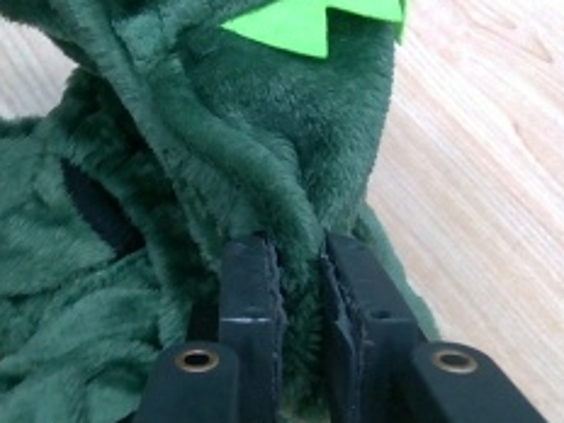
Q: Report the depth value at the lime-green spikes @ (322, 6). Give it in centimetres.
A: roughly 9.8 centimetres
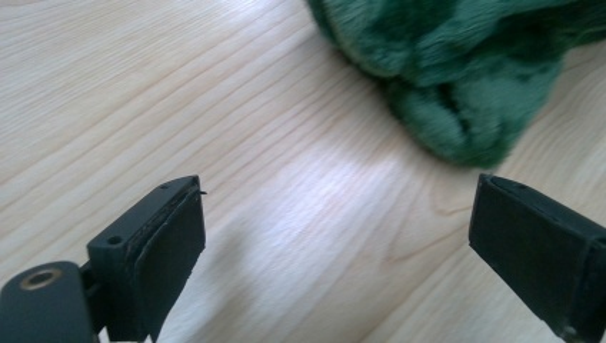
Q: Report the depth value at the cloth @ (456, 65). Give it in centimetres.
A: roughly 11.7 centimetres
